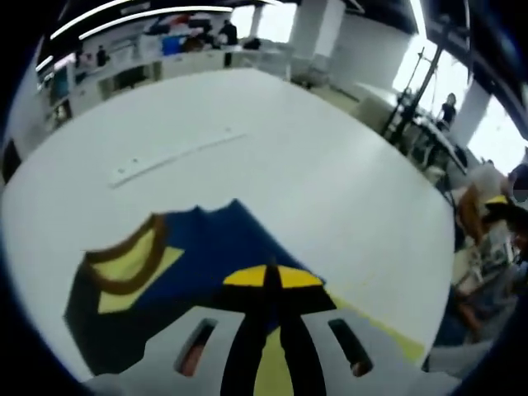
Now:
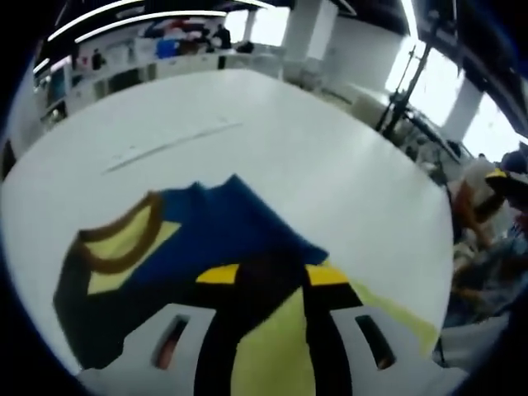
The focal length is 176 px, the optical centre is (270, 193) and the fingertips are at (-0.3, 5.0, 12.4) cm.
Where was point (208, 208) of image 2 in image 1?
[209, 231]
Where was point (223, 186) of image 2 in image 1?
[225, 209]
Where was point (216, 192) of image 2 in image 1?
[217, 215]
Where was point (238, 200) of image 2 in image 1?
[238, 225]
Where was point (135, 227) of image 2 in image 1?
[140, 250]
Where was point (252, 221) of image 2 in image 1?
[252, 248]
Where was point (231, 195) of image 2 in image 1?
[232, 219]
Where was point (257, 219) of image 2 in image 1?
[257, 245]
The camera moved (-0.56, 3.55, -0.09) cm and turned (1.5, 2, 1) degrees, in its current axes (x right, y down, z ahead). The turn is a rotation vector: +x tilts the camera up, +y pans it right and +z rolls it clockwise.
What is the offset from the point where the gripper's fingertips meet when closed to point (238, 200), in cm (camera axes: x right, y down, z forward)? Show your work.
In image 1: (238, 225)
Lens distortion: small
Without the rotation = (238, 225) rotated by (-1.5, -2, -1) degrees = (232, 231)
Parallax in y = 231 - 200 = 31 px
Pixels from centre = 231 - 193 = 38 px
Depth = (focal length * move down - pixels from centre * move ahead) / parallax = (176 * 3.55 - 38 * (-0.09)) / 31 = (624.8 - (-3.42)) / 31 = 628.22 / 31 = 20.3 cm
Right of the camera = (x - centre x) * depth / focal length = (238 - 270) * 20.3 / 176 = -3.7 cm
Down from the camera = (y - centre y) * depth / focal length = (200 - 193) * 20.3 / 176 = 0.8 cm
From the fingertips = (right, down, depth) - fingertips = (-3.7, 0.8, 20.3) - (-0.3, 5.0, 12.4) = (-3.4, -4.2, 7.9) cm
Between the fingers? no
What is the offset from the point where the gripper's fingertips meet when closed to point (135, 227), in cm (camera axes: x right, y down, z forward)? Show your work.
In image 1: (140, 250)
Lens distortion: too large to triangulate
Estimated depth ~ 15.1 cm
Right of the camera ~ -15.1 cm
Down from the camera ~ 3.8 cm
From the fingertips = (right, down, depth) - fingertips = (-15.1, 3.8, 15.1) - (-0.3, 5.0, 12.4) = (-14.8, -1.2, 2.7) cm
Between the fingers? no
